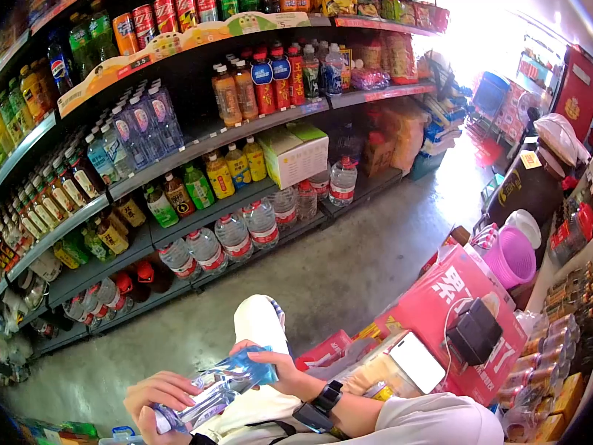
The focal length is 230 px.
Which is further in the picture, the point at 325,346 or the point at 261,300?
the point at 325,346

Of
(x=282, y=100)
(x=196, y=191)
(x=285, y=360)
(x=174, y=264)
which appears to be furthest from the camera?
(x=174, y=264)

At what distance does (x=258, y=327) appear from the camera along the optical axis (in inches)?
23.80

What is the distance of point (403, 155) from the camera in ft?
4.979

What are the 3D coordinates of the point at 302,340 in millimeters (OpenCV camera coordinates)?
(33, 605, 1065)

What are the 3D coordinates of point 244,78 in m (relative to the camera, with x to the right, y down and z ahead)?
(-0.170, -0.466, 0.622)

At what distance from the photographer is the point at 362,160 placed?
59.49 inches

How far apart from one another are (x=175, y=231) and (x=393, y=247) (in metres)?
1.280

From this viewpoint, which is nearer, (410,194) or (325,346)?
(325,346)

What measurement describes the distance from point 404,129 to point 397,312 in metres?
1.356

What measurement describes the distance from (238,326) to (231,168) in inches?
24.49

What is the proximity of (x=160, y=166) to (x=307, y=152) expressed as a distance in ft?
1.944

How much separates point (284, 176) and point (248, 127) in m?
0.264

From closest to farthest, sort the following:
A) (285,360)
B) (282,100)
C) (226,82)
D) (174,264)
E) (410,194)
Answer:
(285,360) < (226,82) < (282,100) < (174,264) < (410,194)

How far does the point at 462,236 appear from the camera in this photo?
3.666 ft

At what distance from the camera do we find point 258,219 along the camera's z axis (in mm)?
1121

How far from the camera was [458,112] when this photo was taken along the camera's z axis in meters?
1.239

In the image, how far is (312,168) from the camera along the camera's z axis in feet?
3.355

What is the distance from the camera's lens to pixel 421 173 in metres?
1.754

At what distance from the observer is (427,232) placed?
1.468m

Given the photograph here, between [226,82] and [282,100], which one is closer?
[226,82]

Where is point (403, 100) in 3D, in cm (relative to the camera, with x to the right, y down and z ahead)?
(72.4, -81.6, 125.5)

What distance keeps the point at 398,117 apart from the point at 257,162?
3.458ft
